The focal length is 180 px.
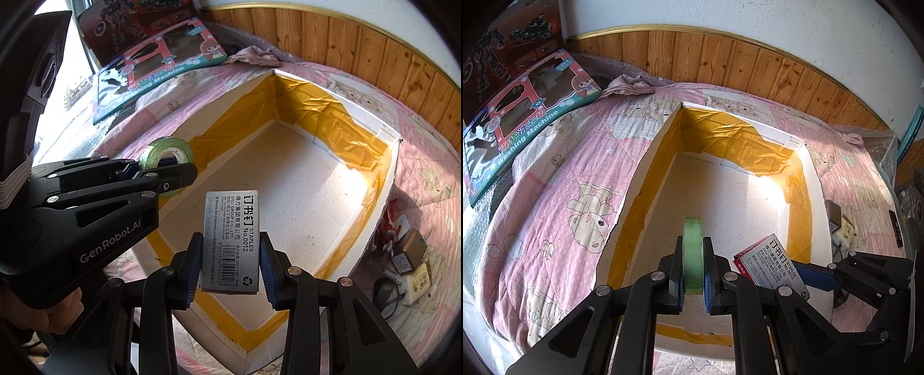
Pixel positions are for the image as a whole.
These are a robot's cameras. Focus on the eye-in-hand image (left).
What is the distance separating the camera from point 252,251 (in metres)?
0.10

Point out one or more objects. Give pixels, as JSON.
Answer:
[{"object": "dark cable", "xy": [386, 291]}]

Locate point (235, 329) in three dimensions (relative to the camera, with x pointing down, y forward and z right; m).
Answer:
(0.152, 0.152, 0.008)

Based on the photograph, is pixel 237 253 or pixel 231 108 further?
pixel 231 108

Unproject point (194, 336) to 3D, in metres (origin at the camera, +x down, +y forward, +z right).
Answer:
(0.102, 0.092, -0.024)

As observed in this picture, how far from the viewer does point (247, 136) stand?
0.31 m

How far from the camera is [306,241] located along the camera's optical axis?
0.22 meters

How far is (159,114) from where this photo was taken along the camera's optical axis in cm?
40.6

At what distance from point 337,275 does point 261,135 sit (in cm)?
27.7

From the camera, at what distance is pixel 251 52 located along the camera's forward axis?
0.45m

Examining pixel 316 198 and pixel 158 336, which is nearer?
pixel 158 336

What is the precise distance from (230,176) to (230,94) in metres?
0.13

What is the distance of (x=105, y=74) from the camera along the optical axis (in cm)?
44.9

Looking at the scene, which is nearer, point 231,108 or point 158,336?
point 158,336

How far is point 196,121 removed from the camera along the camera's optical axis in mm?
214

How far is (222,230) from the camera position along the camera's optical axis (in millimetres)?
113

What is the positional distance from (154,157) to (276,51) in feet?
2.05

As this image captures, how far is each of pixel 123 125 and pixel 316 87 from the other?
1.414ft
